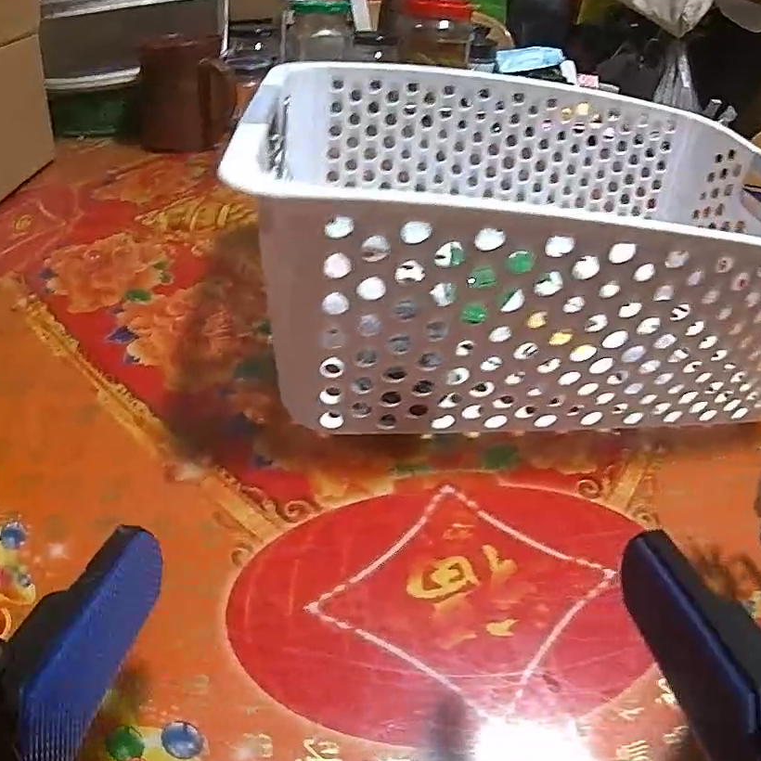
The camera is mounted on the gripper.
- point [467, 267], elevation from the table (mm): 101
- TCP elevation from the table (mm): 80
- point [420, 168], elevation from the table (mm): 55
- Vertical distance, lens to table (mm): 192
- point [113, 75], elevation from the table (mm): 67
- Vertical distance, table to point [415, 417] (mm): 25
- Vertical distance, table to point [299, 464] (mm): 0
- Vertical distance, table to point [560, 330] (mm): 75
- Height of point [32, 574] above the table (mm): 0
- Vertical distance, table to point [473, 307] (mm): 84
